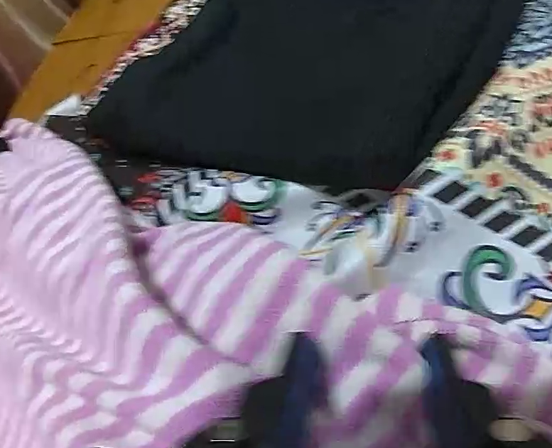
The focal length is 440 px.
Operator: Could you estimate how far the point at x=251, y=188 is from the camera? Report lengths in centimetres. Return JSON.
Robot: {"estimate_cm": 19.1}
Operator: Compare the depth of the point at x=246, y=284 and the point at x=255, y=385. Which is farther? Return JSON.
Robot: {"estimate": "point at x=246, y=284"}
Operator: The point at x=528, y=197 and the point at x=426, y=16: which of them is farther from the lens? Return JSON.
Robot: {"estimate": "point at x=426, y=16"}
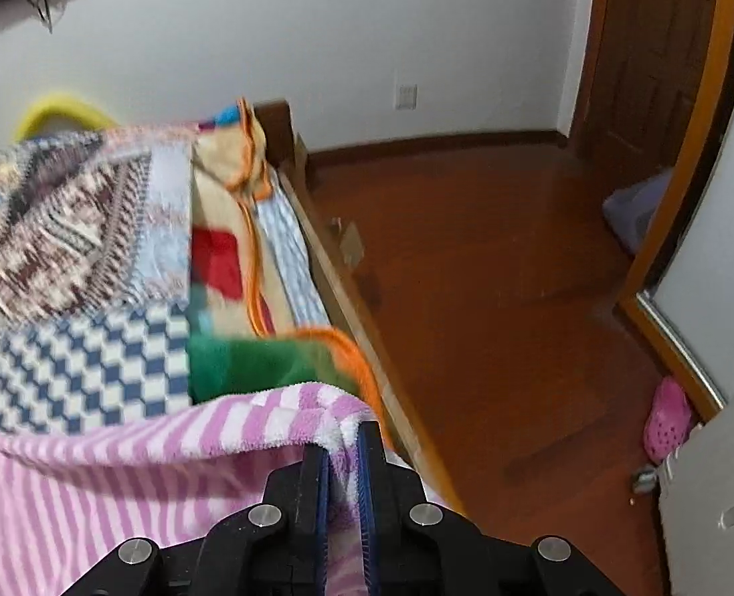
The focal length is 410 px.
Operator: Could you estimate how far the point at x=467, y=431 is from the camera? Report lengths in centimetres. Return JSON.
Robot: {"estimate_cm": 78.5}
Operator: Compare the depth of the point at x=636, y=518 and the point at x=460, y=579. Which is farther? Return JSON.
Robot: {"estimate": "point at x=636, y=518"}
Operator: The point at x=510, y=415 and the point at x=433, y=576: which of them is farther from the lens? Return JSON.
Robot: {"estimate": "point at x=510, y=415"}
